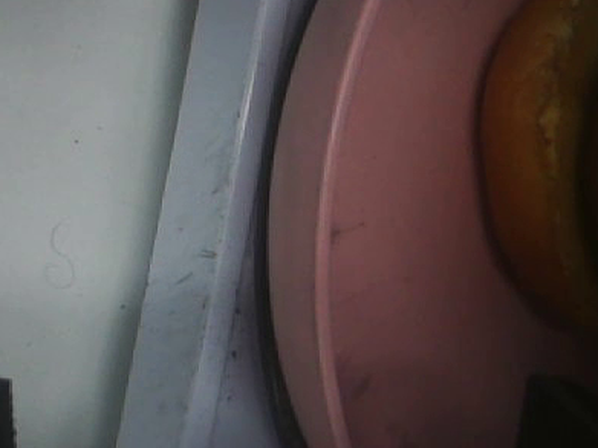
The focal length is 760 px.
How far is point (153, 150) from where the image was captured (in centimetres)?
19.8

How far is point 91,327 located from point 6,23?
7.5 cm

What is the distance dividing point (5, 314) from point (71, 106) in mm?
52

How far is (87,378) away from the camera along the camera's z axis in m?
0.187

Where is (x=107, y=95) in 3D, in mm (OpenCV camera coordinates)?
(-47, -32, 188)

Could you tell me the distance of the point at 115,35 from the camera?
0.617ft

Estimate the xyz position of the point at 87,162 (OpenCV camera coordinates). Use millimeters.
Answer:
(-52, -15, 187)

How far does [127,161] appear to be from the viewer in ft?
0.636

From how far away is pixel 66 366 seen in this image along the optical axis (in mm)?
185

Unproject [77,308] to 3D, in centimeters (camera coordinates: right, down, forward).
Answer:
(-5.5, 2.1, 18.7)

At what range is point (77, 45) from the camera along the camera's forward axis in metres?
0.182

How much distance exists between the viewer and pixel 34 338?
181 millimetres

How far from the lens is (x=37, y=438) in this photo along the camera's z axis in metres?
0.178

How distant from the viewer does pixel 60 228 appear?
18.4 centimetres
